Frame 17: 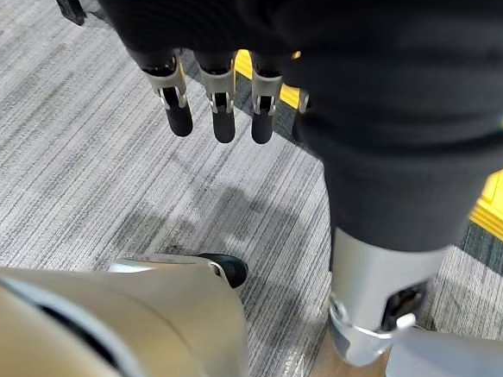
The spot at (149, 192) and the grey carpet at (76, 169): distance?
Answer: Roughly 14.7 centimeters
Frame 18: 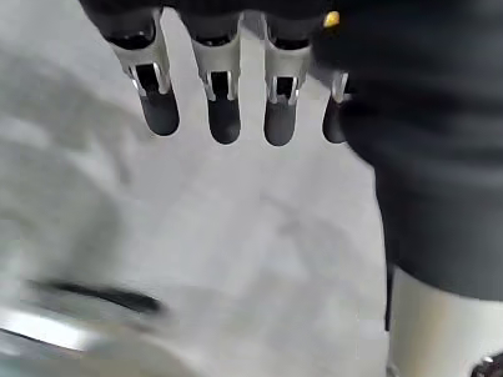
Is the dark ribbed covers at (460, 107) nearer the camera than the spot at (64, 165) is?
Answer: Yes
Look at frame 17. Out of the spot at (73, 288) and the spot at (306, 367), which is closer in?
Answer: The spot at (73, 288)
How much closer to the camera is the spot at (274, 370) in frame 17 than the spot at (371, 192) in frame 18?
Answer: 18.5 centimeters
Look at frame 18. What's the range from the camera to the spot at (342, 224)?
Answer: Roughly 62.1 centimeters
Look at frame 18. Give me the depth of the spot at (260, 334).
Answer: Roughly 55.3 centimeters
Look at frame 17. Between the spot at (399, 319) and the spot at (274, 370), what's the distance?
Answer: Roughly 46.7 centimeters
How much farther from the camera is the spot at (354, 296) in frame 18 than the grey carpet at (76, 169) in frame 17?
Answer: 8.8 centimeters
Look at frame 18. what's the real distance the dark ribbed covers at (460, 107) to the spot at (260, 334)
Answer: Roughly 55.2 centimeters
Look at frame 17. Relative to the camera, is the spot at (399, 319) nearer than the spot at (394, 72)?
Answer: No
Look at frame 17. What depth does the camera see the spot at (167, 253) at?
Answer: Roughly 49.0 centimeters
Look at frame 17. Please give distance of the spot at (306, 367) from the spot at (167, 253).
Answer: Roughly 33.7 centimeters
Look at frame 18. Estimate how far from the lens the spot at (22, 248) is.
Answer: Roughly 47.9 centimeters
